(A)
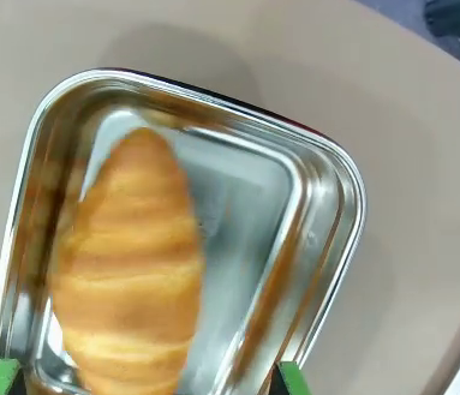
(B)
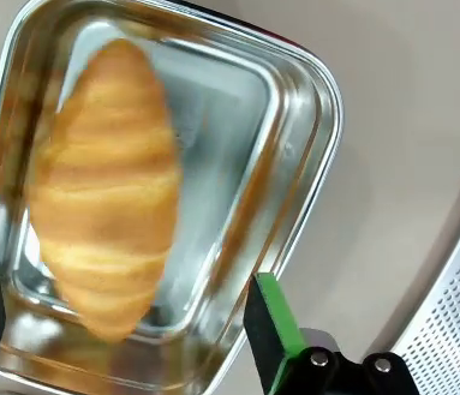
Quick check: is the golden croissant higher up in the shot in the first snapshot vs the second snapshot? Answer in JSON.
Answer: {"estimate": "no"}
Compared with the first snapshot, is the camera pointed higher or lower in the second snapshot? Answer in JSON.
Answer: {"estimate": "lower"}
